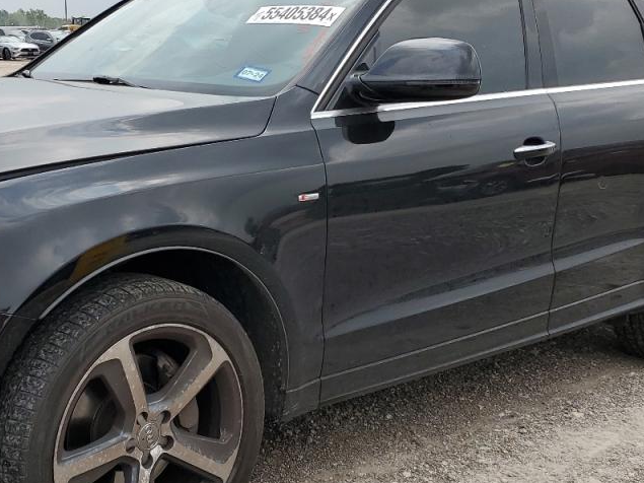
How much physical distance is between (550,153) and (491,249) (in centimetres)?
44

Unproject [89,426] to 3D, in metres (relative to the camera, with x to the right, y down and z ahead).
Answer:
(-0.58, 0.46, 2.42)

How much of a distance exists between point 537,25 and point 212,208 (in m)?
1.74

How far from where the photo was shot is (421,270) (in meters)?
3.13

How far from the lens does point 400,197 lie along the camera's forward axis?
9.91 ft

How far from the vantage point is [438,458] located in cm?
346

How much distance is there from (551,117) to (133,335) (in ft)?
6.17

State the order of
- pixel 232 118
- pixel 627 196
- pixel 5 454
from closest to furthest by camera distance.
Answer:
1. pixel 5 454
2. pixel 232 118
3. pixel 627 196

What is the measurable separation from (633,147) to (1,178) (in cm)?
261

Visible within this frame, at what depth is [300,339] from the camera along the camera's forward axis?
2804 mm

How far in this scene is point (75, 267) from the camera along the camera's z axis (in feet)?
7.36

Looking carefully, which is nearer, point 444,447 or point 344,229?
point 344,229

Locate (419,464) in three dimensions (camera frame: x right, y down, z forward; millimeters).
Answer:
(321, 747, 3393)

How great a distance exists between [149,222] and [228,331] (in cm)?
38

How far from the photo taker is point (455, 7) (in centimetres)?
342

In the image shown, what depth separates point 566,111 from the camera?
368 cm

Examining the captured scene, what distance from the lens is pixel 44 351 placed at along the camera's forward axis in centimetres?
223

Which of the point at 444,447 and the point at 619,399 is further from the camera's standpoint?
the point at 619,399

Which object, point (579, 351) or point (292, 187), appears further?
point (579, 351)

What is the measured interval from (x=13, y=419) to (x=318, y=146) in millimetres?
1153

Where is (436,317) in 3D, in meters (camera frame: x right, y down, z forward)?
(0.36, 0.24, 3.22)

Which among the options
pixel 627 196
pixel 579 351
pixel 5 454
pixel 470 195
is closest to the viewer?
pixel 5 454

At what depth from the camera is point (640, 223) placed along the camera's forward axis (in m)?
4.11
